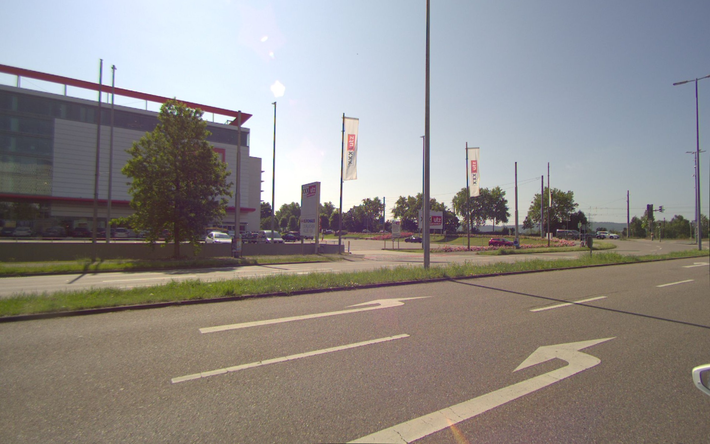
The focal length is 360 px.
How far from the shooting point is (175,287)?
767cm

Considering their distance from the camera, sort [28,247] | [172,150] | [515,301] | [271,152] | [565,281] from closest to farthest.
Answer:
[515,301]
[565,281]
[172,150]
[28,247]
[271,152]

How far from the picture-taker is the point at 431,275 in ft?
34.1

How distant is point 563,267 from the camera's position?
1391 centimetres

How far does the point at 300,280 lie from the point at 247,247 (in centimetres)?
2538

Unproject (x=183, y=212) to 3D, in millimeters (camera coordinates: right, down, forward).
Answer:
(-10769, -724, 22581)

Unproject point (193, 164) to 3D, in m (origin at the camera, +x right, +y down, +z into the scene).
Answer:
(-9.85, -3.49, 21.79)

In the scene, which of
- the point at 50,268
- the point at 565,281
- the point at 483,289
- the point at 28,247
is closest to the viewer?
the point at 483,289

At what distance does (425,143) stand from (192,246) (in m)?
24.7

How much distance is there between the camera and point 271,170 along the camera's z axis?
34.3 metres

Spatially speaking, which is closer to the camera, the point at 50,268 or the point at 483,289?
the point at 483,289

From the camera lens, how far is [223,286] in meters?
7.39

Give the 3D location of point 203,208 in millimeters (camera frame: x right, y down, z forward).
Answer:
(-9691, -988, 22838)

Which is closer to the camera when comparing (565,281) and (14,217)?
(565,281)

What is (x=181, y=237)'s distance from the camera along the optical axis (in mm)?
24437

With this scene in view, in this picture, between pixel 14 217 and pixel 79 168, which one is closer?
pixel 14 217

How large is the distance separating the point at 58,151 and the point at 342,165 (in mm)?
64777

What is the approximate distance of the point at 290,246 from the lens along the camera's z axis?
114 feet

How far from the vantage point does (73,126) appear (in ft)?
222

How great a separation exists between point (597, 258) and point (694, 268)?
3.24m

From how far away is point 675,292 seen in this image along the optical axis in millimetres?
8618

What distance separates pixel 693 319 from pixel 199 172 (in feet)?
78.0

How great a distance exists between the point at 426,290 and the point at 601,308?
3.40 metres
